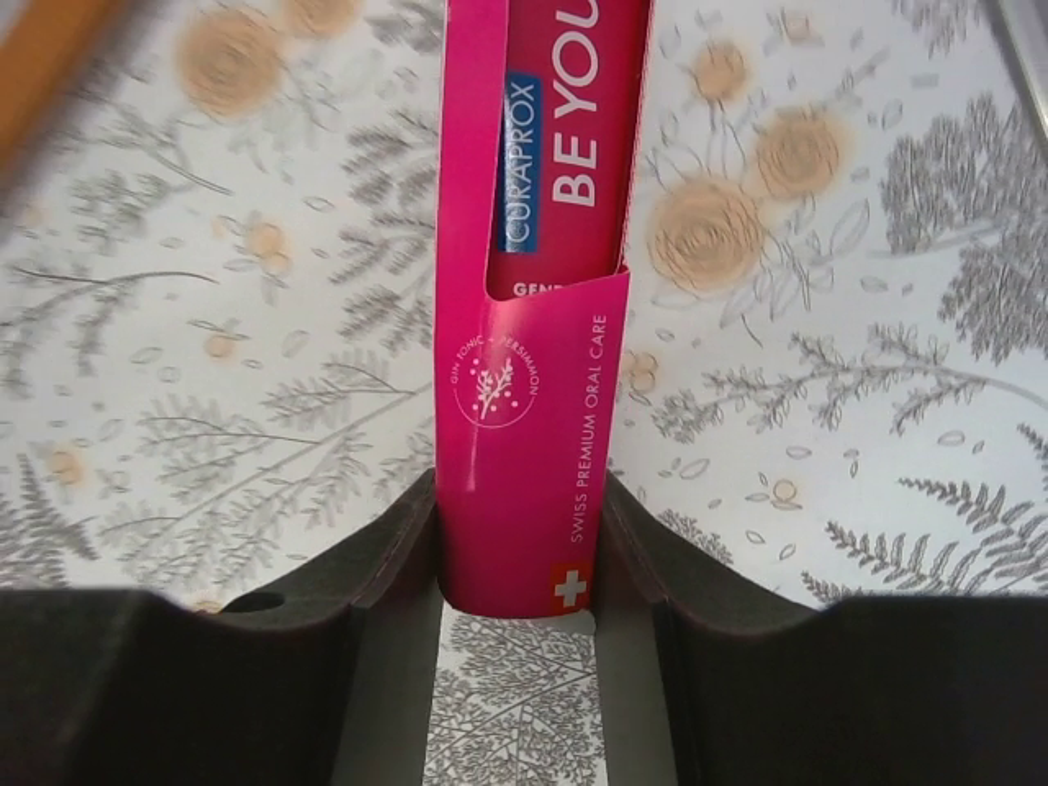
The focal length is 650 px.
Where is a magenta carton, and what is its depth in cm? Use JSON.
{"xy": [526, 364], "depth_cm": 11.1}
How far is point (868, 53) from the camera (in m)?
0.214
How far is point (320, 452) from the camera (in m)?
0.235
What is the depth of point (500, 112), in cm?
10.6
